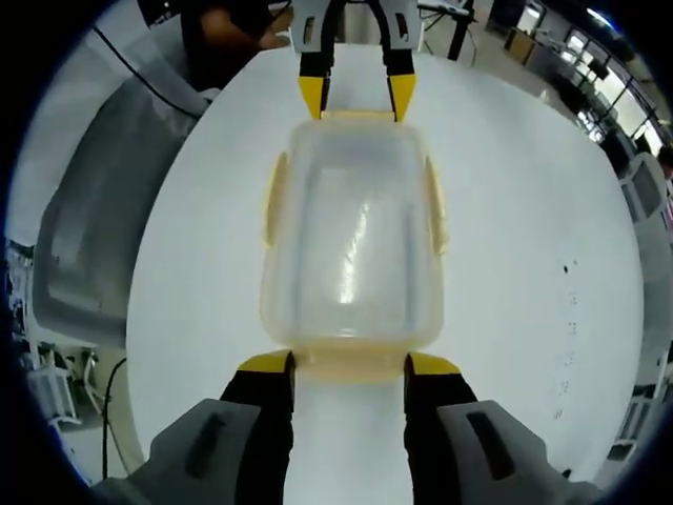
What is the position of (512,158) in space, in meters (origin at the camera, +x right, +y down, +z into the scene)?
(0.246, -0.144, 0.237)

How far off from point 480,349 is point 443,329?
4.8cm

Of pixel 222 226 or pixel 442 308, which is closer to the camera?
pixel 442 308

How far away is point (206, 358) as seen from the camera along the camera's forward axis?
0.569 feet

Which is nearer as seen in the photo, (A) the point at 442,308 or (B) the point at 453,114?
(A) the point at 442,308

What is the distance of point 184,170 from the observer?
237mm

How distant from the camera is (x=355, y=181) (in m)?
0.205

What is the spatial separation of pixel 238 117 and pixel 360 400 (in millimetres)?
391

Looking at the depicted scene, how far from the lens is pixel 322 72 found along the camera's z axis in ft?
0.430

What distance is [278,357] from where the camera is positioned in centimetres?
9.8

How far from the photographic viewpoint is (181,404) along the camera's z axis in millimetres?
156

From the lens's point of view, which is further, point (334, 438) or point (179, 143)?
point (179, 143)

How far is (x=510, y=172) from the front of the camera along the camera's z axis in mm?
229

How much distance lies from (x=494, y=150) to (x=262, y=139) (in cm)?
31.8

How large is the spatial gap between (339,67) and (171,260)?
15.94 inches

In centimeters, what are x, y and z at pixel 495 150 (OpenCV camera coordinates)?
(21.4, -15.0, 23.9)

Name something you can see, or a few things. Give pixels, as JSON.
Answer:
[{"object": "yellow side latches", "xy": [274, 199]}]

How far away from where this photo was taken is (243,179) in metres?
0.227
